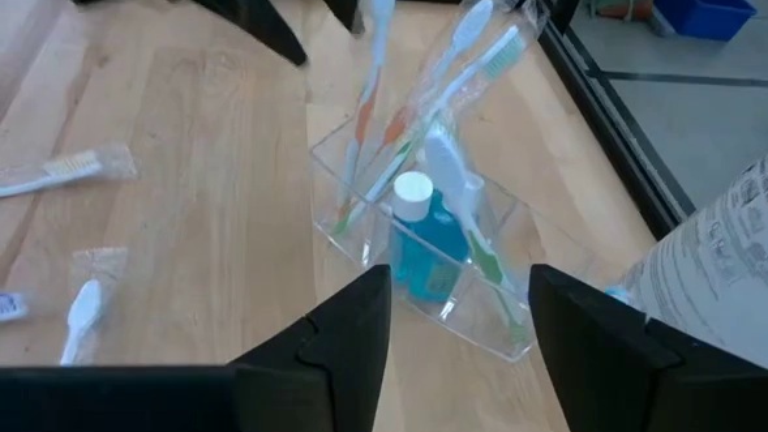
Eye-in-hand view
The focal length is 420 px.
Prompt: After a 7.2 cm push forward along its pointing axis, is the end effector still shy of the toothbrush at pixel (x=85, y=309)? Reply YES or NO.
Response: YES

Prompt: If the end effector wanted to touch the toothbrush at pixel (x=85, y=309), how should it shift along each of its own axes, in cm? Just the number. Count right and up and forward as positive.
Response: [-20.9, -8.7, 11.4]

